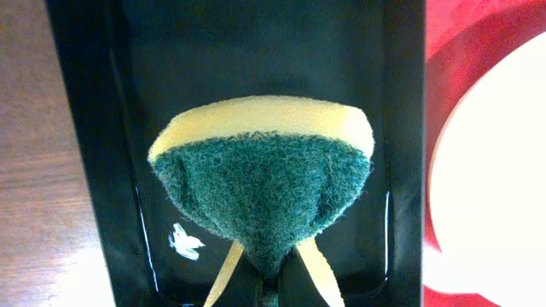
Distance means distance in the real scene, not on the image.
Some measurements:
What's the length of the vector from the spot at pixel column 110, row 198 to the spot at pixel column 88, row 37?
9.7 cm
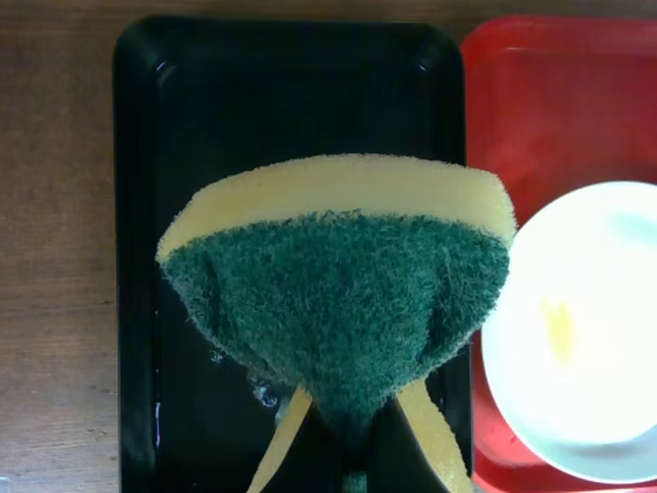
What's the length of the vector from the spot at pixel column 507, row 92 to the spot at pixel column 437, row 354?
26.4 cm
